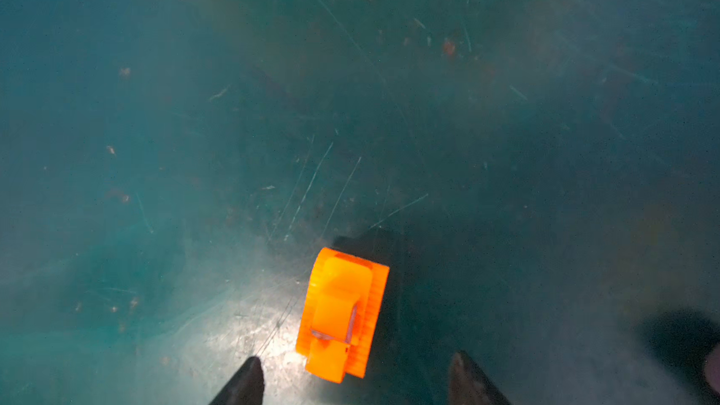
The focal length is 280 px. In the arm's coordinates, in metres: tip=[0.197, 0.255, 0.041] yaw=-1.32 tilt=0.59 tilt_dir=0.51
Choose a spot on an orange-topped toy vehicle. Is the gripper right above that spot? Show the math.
Orange-topped toy vehicle: at (348, 279)
Spot straight below the gripper: (347, 364)
Error right in the picture ≈ 0.000 m
Error up in the picture ≈ 0.027 m
Picture right, in the arm's axes = (cos(yaw), sin(yaw)) = (cos(-1.32), sin(-1.32)) = (0.248, -0.969)
Picture up, in the arm's axes = (-sin(yaw), cos(yaw)) = (0.969, 0.248)
Move = error right × picture right + error up × picture up = 0.000 × (0.248, -0.969) + 0.027 × (0.969, 0.248) = (0.026, 0.007) m
Target = tip + move = (0.197, 0.255) + (0.026, 0.007) = (0.223, 0.262) m
Length of the move = √(0.026² + 0.007²) = 0.027 m
Lined up (within 0.02 m)? 0.027 ≥ 0.02, so no
